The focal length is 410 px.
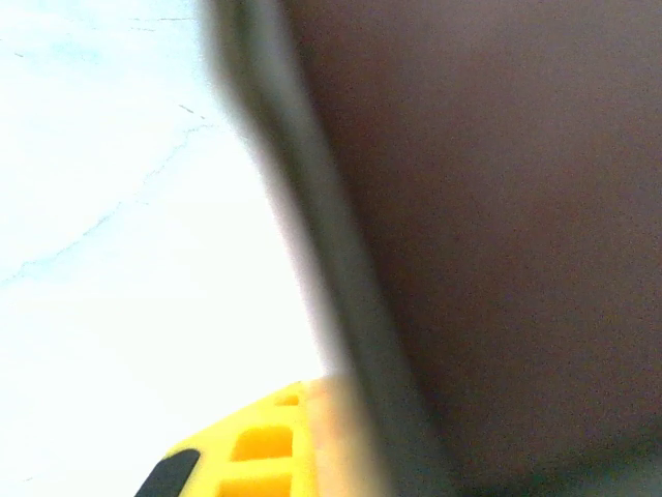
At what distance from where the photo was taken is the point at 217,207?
276 mm

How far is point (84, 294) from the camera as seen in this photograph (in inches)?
9.43

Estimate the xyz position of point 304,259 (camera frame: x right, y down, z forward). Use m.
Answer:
(-0.015, 0.007, 0.307)

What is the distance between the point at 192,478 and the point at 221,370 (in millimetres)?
233

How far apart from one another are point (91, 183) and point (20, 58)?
76 millimetres

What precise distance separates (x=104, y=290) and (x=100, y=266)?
15mm

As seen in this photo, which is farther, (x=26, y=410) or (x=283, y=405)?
(x=26, y=410)

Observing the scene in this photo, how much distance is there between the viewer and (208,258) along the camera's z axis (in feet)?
0.896

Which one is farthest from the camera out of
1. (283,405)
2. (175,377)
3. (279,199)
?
(279,199)

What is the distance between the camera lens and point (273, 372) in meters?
0.294

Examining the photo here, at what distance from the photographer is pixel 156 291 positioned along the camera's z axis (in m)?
0.258

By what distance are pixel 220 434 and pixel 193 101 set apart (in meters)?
0.250

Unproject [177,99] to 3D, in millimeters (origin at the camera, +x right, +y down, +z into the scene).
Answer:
(-97, -98, 264)

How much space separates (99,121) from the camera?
0.243m

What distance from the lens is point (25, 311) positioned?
0.742 feet

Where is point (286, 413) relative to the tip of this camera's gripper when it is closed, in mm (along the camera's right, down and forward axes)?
(-8, -5, -19)

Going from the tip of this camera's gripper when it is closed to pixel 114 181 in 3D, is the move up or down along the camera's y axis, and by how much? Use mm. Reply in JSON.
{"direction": "up", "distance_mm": 77}

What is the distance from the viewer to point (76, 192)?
9.36 inches

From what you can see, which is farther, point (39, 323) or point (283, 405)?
point (39, 323)

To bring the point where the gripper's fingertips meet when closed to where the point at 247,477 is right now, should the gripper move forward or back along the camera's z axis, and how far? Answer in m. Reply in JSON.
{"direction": "back", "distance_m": 0.035}

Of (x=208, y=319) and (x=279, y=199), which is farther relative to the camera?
(x=279, y=199)

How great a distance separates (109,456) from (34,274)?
11.7cm

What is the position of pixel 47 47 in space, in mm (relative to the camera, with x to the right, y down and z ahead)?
(-160, -117, 231)

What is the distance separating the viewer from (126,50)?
0.822ft

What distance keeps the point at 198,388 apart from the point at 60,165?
0.162 meters

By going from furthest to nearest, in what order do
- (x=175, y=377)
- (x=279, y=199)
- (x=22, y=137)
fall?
(x=279, y=199)
(x=175, y=377)
(x=22, y=137)

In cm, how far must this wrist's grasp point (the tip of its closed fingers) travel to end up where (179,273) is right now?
19.8
